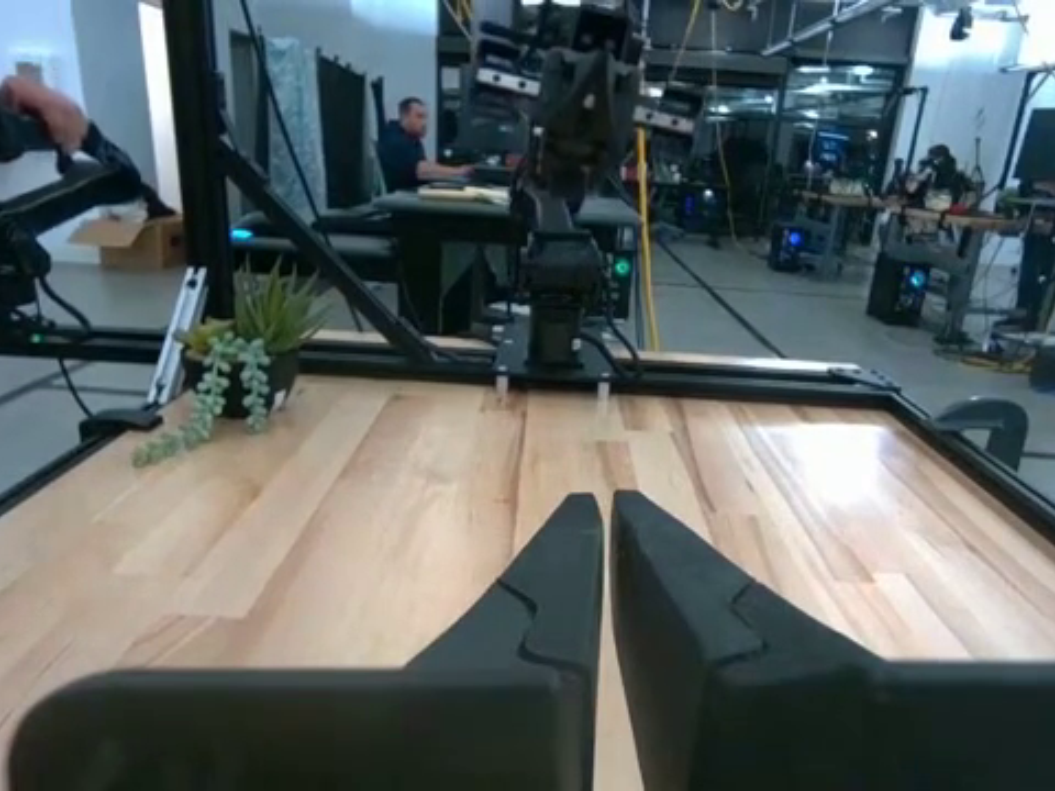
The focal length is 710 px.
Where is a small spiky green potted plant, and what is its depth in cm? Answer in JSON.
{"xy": [240, 350], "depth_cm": 59.9}
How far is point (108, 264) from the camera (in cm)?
535.1
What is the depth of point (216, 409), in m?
0.60
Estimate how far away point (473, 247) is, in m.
1.35
